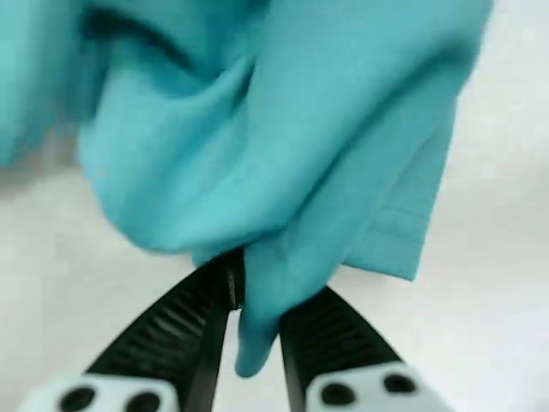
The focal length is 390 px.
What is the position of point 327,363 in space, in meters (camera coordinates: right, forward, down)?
(0.012, 0.085, 0.035)

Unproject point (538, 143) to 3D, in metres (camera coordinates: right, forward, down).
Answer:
(0.084, 0.124, -0.020)

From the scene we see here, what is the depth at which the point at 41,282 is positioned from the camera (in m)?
0.149

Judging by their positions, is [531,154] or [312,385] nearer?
[312,385]

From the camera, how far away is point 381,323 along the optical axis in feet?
0.507

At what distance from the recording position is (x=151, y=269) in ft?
0.479

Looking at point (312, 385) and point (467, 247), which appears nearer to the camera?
point (312, 385)

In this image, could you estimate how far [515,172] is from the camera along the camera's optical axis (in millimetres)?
128

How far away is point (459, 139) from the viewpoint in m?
0.124

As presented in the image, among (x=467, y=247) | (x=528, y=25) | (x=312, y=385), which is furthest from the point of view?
(x=467, y=247)

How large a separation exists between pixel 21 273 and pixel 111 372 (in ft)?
0.308

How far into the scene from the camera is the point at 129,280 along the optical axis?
14.8 centimetres

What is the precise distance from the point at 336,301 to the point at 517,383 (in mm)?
118

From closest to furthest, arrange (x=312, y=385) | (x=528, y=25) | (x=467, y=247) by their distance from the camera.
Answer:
(x=312, y=385) < (x=528, y=25) < (x=467, y=247)

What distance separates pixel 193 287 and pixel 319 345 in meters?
0.038

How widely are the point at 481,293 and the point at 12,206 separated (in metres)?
0.174

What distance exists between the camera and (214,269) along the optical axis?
117 mm

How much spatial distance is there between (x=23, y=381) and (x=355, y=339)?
0.159 meters

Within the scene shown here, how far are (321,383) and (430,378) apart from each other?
0.374ft

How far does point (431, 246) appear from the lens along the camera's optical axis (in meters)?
0.140

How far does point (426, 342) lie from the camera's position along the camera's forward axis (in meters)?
0.158

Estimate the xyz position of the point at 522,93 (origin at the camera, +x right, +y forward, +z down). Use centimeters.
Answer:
(7.5, 11.8, -3.4)

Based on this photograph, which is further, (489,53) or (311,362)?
(489,53)
